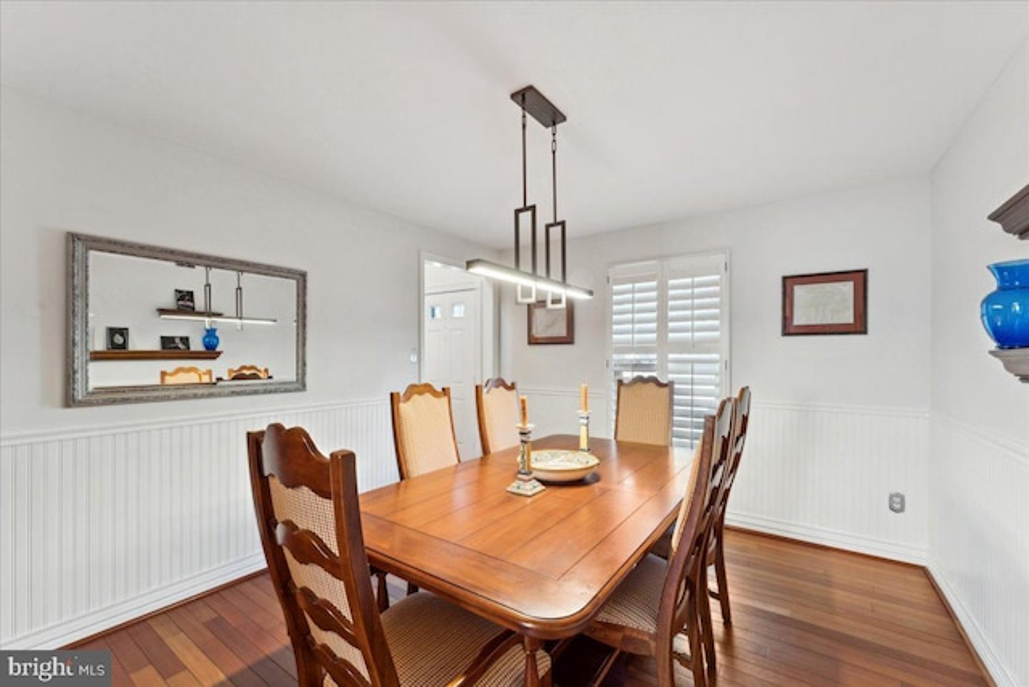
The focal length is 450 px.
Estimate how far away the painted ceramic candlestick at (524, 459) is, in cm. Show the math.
Edge pixels: (532, 425), (521, 495)
True size ≈ 29.5 cm
Apparent size = √((532 - 521)² + (495 - 425)²) = 71 px
Depth = focal length · true size / apparent size = 450 · 29.5 / 71 = 187.0 cm
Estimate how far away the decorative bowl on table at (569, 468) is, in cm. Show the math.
Edge pixels: (530, 463), (599, 463)
True size ≈ 29.1 cm
Apparent size = 599 - 530 = 69 px
Depth = focal length · true size / apparent size = 450 · 29.1 / 69 = 189.8 cm
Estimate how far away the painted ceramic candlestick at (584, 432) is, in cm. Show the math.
Edge pixels: (584, 408), (584, 452)
True size ≈ 23.0 cm
Apparent size = 452 - 408 = 44 px
Depth = focal length · true size / apparent size = 450 · 23.0 / 44 = 235.2 cm
